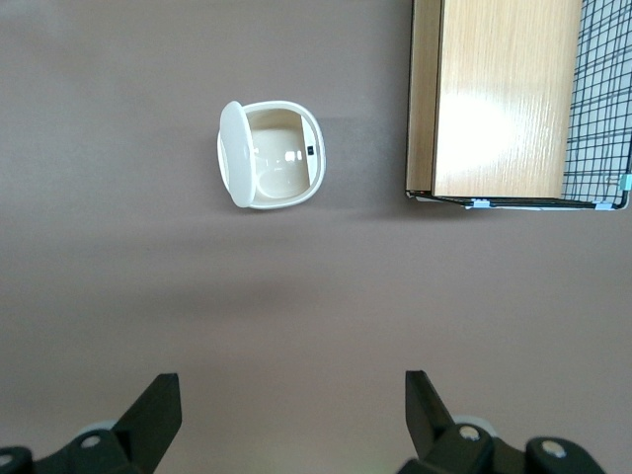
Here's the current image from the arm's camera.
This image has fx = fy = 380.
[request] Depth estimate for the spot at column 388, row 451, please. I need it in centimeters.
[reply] Approx. 68cm.
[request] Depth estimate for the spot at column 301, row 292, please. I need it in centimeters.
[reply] Approx. 64cm.
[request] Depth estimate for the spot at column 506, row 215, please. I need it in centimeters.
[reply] Approx. 62cm.
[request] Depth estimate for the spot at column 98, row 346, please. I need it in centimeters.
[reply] Approx. 65cm.
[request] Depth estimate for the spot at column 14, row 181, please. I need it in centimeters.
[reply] Approx. 61cm.
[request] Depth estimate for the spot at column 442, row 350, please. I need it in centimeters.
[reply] Approx. 65cm.
